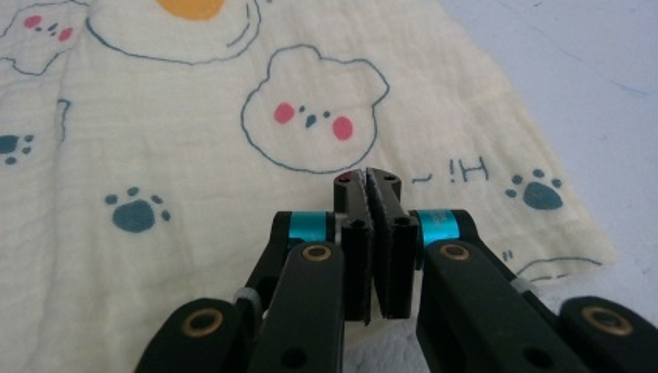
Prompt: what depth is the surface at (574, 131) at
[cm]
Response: 12.6 cm.

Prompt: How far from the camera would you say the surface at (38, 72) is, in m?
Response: 0.159 m.

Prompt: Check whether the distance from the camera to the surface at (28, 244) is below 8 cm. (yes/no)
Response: No.

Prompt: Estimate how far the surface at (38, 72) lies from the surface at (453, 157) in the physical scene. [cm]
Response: 19.2 cm.

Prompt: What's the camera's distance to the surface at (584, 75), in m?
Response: 0.138 m.

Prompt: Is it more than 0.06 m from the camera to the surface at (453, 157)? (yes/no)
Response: Yes.

